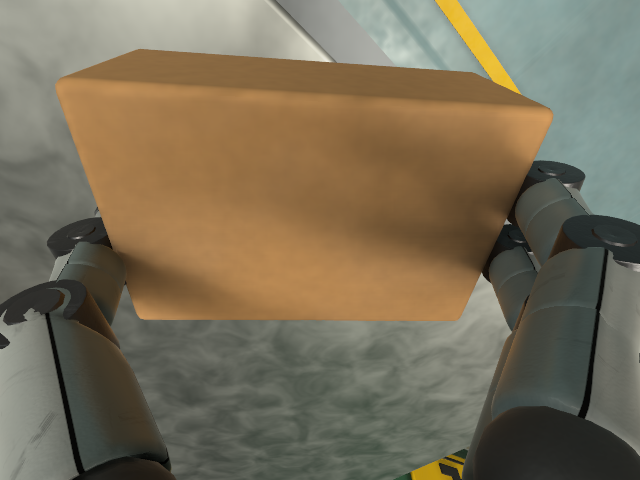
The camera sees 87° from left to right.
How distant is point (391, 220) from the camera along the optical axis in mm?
100

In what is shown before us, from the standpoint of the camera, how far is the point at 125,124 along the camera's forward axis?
3.15 inches

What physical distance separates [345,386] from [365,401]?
0.06 meters

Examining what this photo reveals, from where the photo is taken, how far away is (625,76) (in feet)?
3.48

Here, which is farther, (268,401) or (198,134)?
(268,401)

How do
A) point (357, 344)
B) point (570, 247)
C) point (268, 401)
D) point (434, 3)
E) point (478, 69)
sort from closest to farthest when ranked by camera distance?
1. point (570, 247)
2. point (357, 344)
3. point (268, 401)
4. point (434, 3)
5. point (478, 69)

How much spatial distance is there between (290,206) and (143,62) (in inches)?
2.24

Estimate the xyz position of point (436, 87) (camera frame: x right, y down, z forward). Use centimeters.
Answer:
(3.3, -4.3, 9.5)

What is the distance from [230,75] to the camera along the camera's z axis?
3.49 inches

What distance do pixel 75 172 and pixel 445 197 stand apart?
0.28 metres

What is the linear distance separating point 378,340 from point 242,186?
1.222ft

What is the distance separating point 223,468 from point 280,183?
2.340 ft

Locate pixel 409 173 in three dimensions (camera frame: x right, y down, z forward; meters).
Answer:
(0.024, -0.018, 0.092)

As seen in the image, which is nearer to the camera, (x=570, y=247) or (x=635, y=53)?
(x=570, y=247)

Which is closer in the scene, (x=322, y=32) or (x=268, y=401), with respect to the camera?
(x=322, y=32)

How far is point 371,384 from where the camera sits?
48.7 centimetres

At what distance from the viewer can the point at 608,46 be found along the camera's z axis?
3.294 ft

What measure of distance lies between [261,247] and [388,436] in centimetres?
62.1

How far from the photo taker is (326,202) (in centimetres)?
9.6

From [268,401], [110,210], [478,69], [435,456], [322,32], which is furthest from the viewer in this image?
[478,69]

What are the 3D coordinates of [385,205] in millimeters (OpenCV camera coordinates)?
(19, -10, 97)

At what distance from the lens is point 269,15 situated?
20.9 cm

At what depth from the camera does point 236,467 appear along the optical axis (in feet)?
2.07
